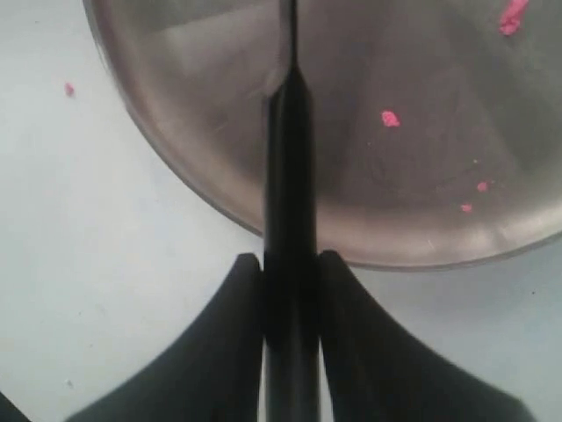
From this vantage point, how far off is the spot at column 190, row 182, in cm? 19.9 centimeters
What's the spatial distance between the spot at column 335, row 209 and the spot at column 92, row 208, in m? 0.126 meters
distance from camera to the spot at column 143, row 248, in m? 0.226 meters
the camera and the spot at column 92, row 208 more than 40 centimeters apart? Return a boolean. false
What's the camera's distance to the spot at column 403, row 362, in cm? 7.0 centimeters
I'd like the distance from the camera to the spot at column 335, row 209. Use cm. 19.7 centimeters
